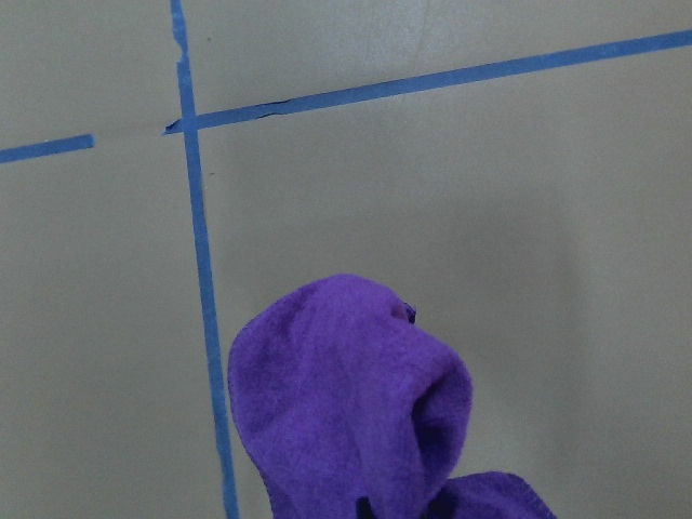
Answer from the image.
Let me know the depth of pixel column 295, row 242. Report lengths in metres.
0.337 metres.
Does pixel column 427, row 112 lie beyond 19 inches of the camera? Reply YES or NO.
NO
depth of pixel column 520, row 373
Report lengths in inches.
The camera is 12.4 inches from pixel column 520, row 373.
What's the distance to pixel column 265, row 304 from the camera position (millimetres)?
The camera is 336 millimetres from pixel column 265, row 304.
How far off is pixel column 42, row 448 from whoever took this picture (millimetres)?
Looks like 348 millimetres.
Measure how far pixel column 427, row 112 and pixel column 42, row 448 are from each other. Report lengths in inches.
Approximately 13.8 inches.
